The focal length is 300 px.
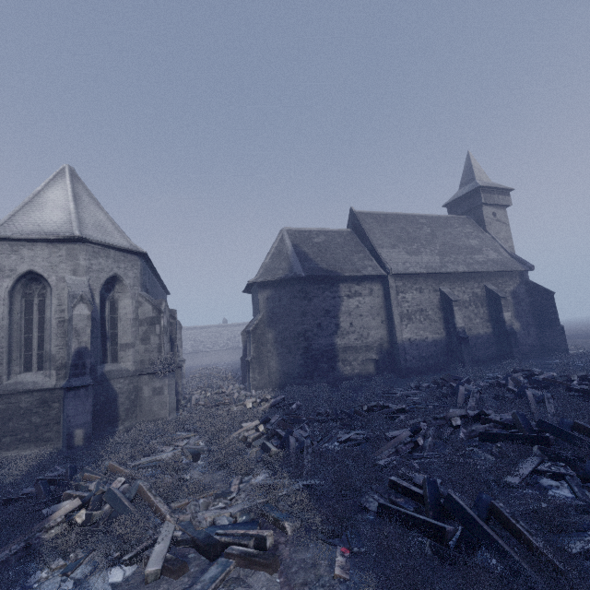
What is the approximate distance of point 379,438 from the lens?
800 centimetres

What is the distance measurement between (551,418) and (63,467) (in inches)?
538

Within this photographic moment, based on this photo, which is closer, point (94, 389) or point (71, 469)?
point (71, 469)

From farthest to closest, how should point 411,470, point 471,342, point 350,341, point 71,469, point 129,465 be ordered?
1. point 471,342
2. point 350,341
3. point 129,465
4. point 71,469
5. point 411,470

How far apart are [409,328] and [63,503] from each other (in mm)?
18851

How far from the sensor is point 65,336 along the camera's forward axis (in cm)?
1051

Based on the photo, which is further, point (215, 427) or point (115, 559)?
point (215, 427)

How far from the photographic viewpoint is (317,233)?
23172mm

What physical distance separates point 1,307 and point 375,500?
12686 mm

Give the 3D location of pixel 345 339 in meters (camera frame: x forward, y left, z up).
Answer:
(19.09, -3.25, -2.89)

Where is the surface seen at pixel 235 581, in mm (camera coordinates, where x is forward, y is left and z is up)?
(3867, 779, -3752)

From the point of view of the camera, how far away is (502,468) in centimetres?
568

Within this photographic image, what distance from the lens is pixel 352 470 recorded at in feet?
19.9

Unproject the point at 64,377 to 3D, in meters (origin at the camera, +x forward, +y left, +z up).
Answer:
(10.30, 8.07, -2.88)

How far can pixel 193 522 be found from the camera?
4938mm

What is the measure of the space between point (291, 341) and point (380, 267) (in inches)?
321

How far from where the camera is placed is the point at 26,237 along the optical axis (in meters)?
10.4

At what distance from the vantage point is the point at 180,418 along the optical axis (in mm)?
12062

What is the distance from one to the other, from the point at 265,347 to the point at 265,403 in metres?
6.53

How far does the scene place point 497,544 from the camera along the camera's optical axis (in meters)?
3.58

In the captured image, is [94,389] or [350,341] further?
[350,341]

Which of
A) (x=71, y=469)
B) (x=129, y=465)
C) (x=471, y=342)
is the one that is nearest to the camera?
(x=71, y=469)

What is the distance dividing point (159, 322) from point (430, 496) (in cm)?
1163
